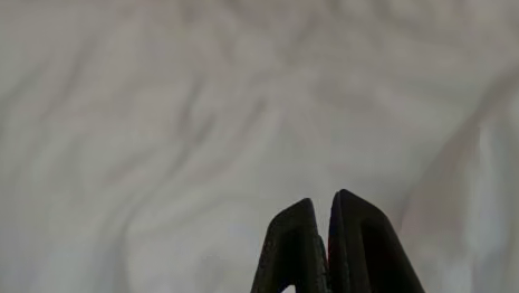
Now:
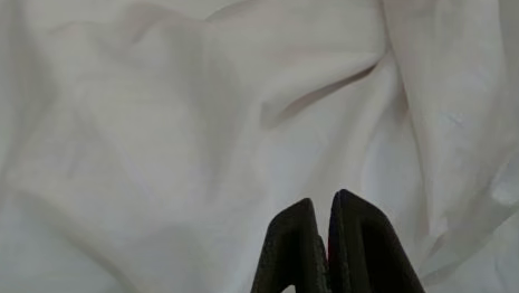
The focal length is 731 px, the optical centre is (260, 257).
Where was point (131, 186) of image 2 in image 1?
out of view
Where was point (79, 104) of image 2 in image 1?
out of view
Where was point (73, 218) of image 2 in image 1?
out of view
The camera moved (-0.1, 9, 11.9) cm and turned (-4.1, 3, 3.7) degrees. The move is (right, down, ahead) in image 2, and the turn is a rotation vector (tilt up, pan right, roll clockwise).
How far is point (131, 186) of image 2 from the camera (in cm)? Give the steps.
Same point in image 1: out of view, so can't triangulate
Estimated depth ≈ 27.8 cm
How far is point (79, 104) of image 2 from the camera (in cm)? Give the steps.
Same point in image 1: out of view, so can't triangulate
Estimated depth ≈ 29.0 cm
